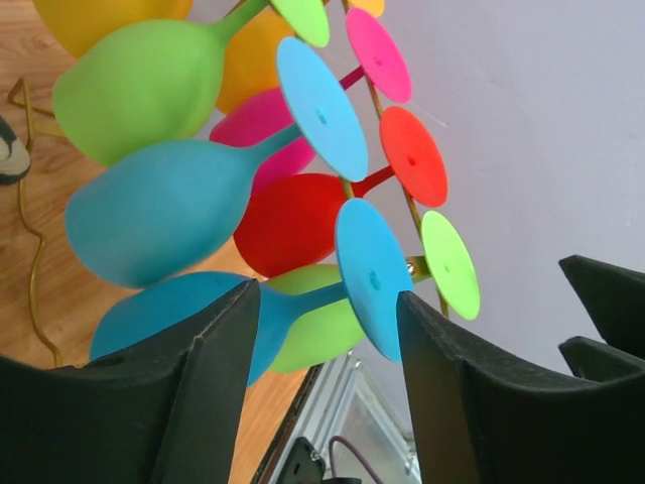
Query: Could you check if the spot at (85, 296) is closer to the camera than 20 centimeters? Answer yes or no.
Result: No.
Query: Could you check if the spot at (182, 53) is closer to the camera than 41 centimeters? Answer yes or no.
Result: Yes.
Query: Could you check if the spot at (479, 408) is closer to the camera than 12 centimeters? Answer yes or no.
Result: Yes.
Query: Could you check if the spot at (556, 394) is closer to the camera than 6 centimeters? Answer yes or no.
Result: Yes.
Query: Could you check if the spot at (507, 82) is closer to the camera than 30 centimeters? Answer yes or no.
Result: No.
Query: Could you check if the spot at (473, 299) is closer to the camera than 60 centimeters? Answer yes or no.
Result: Yes.
